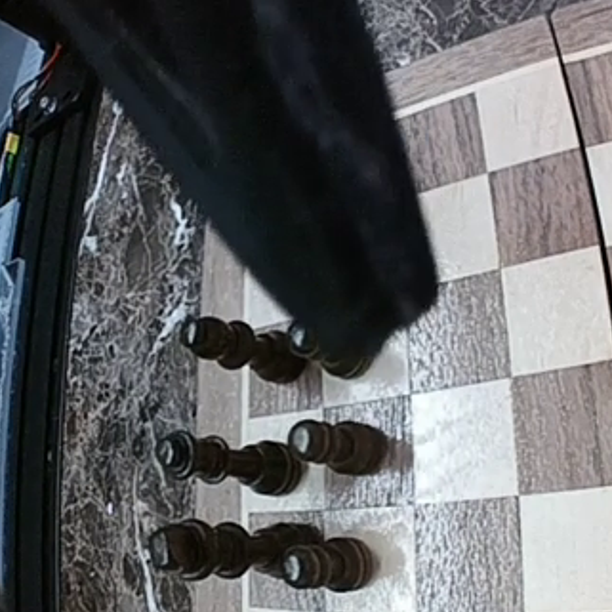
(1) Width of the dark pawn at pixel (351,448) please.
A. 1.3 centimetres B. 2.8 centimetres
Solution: A.
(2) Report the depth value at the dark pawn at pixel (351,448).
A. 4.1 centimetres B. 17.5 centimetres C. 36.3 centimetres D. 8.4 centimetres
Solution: B.
